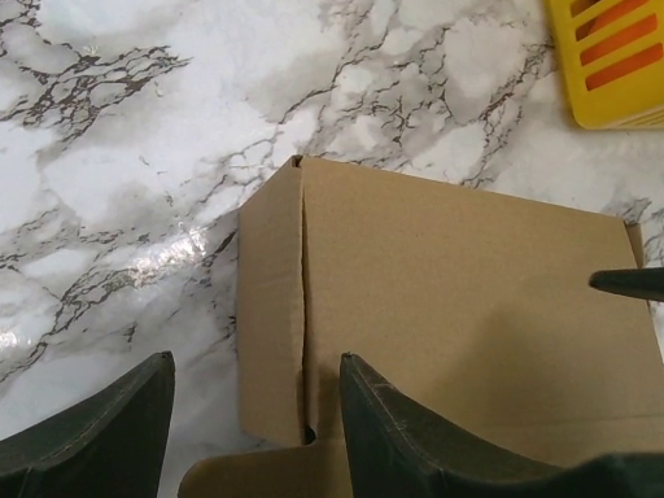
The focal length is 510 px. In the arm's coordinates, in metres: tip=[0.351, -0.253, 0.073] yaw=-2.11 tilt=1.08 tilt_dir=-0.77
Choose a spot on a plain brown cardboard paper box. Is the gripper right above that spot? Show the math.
Plain brown cardboard paper box: at (453, 285)
Where the gripper would land: (205, 370)
Gap right in the picture: about 0.074 m
Gap up in the picture: about 0.028 m
Picture right, in the arm's axes = (cos(yaw), sin(yaw)) = (cos(-2.11), sin(-2.11)) = (-0.513, -0.858)
Picture up, in the arm's axes = (-sin(yaw), cos(yaw)) = (0.858, -0.513)
Move = gap right * picture right + gap up * picture up = 0.074 * (-0.513, -0.858) + 0.028 * (0.858, -0.513) = (-0.014, -0.078) m
Target = tip + move = (0.351, -0.253) + (-0.014, -0.078) = (0.337, -0.331) m
Distance to move = sqrt((-0.014)^2 + (-0.078)^2) = 0.079 m
Lined up (within 0.02 m)? 0.079 >= 0.02, so no
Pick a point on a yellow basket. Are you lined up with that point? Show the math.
Yellow basket: at (620, 43)
Where the gripper would land: (205, 370)
Gap right in the picture: about 0.203 m
Gap up in the picture: about 0.168 m
Picture right, in the arm's axes = (cos(yaw), sin(yaw)) = (cos(-2.11), sin(-2.11)) = (-0.513, -0.858)
Picture up, in the arm's axes = (-sin(yaw), cos(yaw)) = (0.858, -0.513)
Move = gap right * picture right + gap up * picture up = 0.203 * (-0.513, -0.858) + 0.168 * (0.858, -0.513) = (0.040, -0.260) m
Target = tip + move = (0.351, -0.253) + (0.040, -0.260) = (0.391, -0.513) m
Distance to move = sqrt(0.040^2 + (-0.260)^2) = 0.263 m
Lined up (within 0.02 m)? 0.263 >= 0.02, so no
